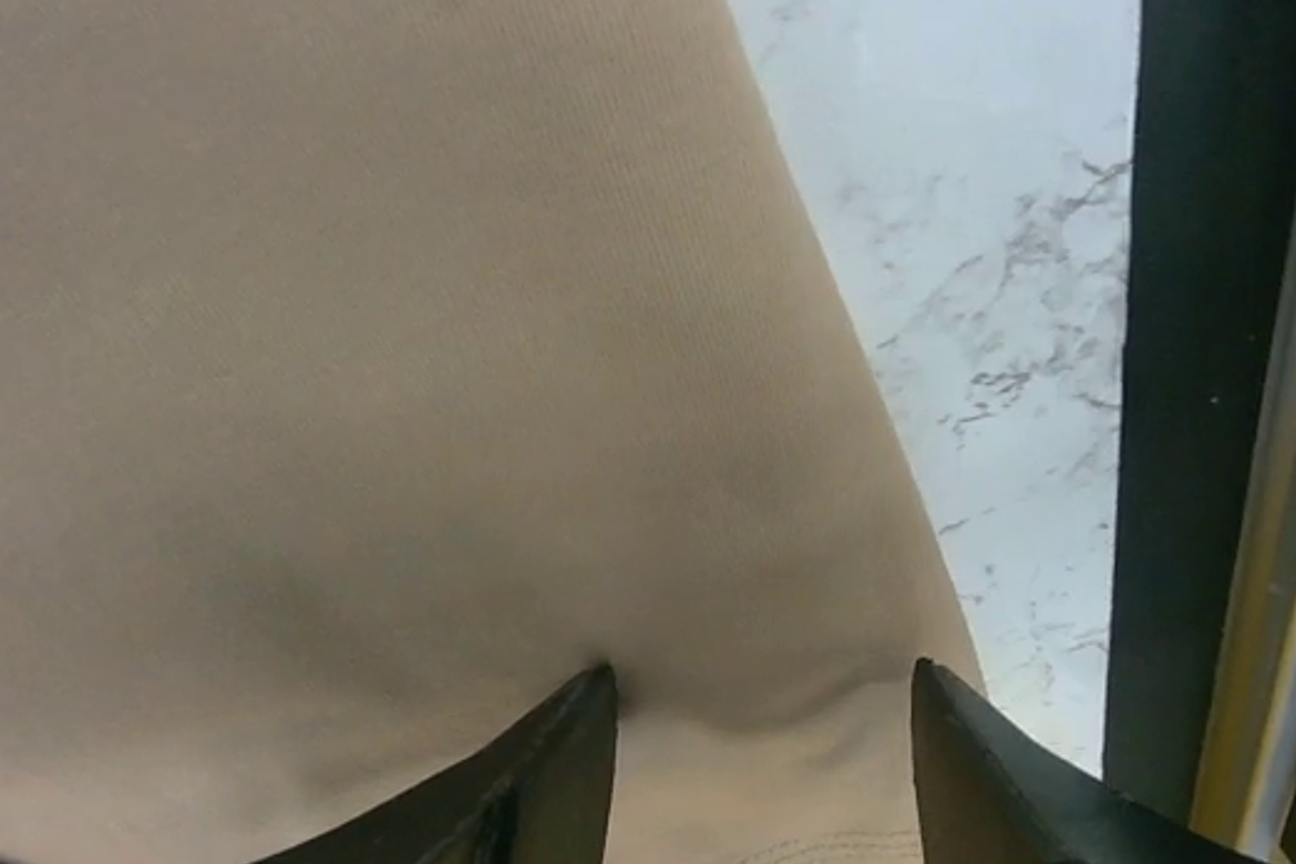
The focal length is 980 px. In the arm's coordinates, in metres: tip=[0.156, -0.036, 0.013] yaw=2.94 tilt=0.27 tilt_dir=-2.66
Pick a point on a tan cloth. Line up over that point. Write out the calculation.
Tan cloth: at (410, 338)
Spot straight below the gripper: (750, 648)
Gap right in the picture ≈ -0.039 m
Gap up in the picture ≈ 0.059 m
Picture right, in the arm's axes = (cos(yaw), sin(yaw)) = (cos(2.94), sin(2.94)) = (-0.980, 0.200)
Picture up, in the arm's axes = (-sin(yaw), cos(yaw)) = (-0.200, -0.980)
Move = gap right · picture right + gap up · picture up = -0.039 · (-0.980, 0.200) + 0.059 · (-0.200, -0.980) = (0.026, -0.066) m
Target = tip + move = (0.156, -0.036) + (0.026, -0.066) = (0.182, -0.102) m
Distance to move = √(0.026² + (-0.066)²) = 0.071 m
Lined up before moving (within 0.02 m)? 0.071 ≥ 0.02, so no
